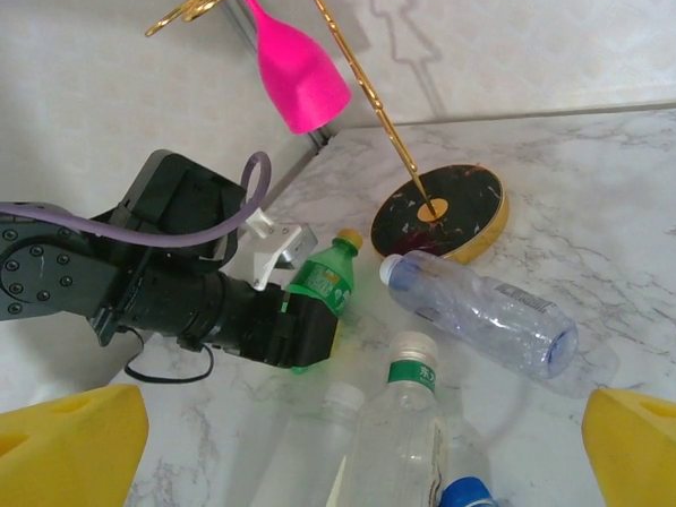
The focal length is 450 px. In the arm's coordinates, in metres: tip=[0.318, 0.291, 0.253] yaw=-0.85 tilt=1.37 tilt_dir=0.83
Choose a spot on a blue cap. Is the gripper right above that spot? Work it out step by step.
Blue cap: at (469, 490)
Where the gripper would land: below the picture
Error right in the picture ≈ -0.033 m
Error up in the picture ≈ 0.065 m
Picture right, in the arm's axes = (cos(yaw), sin(yaw)) = (cos(-0.85), sin(-0.85)) = (0.660, -0.751)
Picture up, in the arm's axes = (-sin(yaw), cos(yaw)) = (0.751, 0.660)
Move = error right · picture right + error up · picture up = -0.033 · (0.660, -0.751) + 0.065 · (0.751, 0.660) = (0.027, 0.068) m
Goal = tip + move = (0.318, 0.291) + (0.027, 0.068) = (0.345, 0.359) m
Length of the move = √(0.027² + 0.068²) = 0.073 m
Lined up (within 0.02 m)? 0.073 ≥ 0.02, so no
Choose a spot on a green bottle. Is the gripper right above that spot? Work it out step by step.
Green bottle: at (325, 277)
Where the gripper would land: below the picture
Error right in the picture ≈ -0.124 m
Error up in the picture ≈ 0.256 m
Picture right, in the arm's axes = (cos(yaw), sin(yaw)) = (cos(-0.85), sin(-0.85)) = (0.660, -0.751)
Picture up, in the arm's axes = (-sin(yaw), cos(yaw)) = (0.751, 0.660)
Move = error right · picture right + error up · picture up = -0.124 · (0.660, -0.751) + 0.256 · (0.751, 0.660) = (0.110, 0.262) m
Goal = tip + move = (0.318, 0.291) + (0.110, 0.262) = (0.428, 0.553) m
Length of the move = √(0.110² + 0.262²) = 0.284 m
Lined up (within 0.02 m)? 0.284 ≥ 0.02, so no
